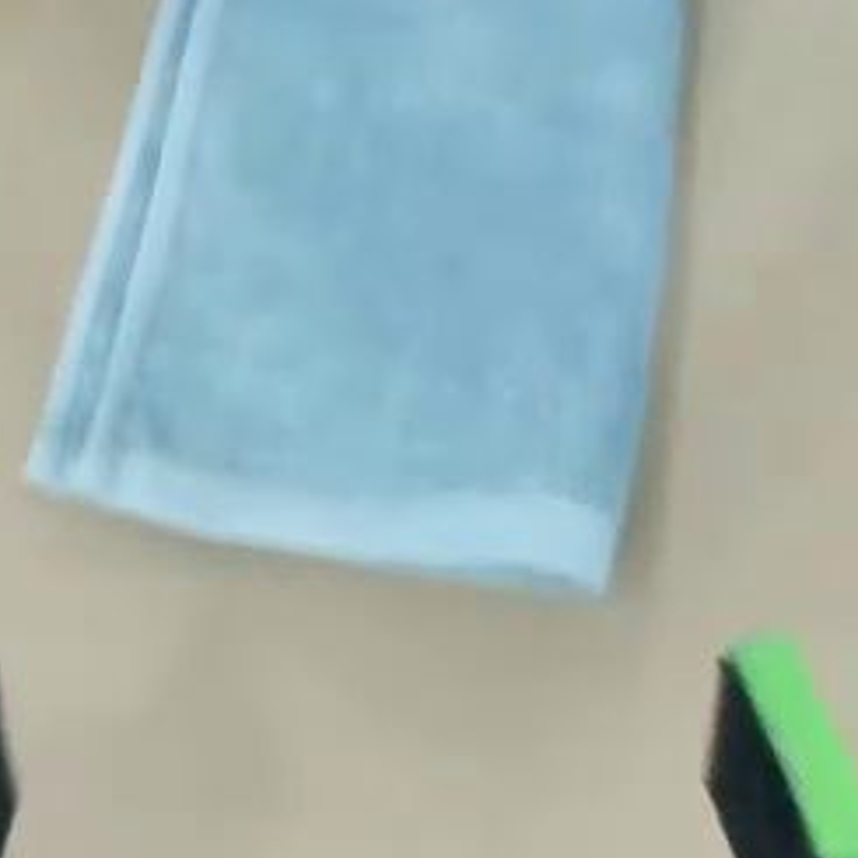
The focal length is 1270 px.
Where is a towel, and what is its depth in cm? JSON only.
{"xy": [421, 85], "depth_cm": 40.1}
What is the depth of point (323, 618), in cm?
35.6
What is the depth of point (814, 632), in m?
0.34
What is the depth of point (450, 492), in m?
0.36
